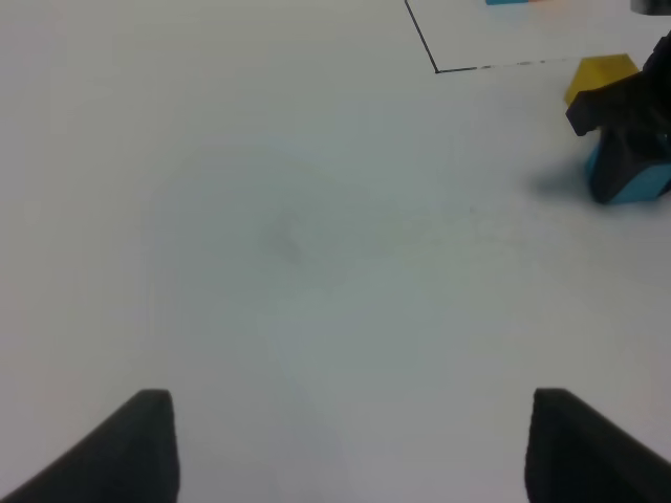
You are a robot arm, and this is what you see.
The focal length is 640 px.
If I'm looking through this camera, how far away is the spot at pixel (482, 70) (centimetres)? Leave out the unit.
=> 51.1
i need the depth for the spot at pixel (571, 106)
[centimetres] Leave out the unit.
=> 40.9
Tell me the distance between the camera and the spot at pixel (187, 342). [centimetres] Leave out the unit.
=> 37.6
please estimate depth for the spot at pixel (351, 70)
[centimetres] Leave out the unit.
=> 50.9
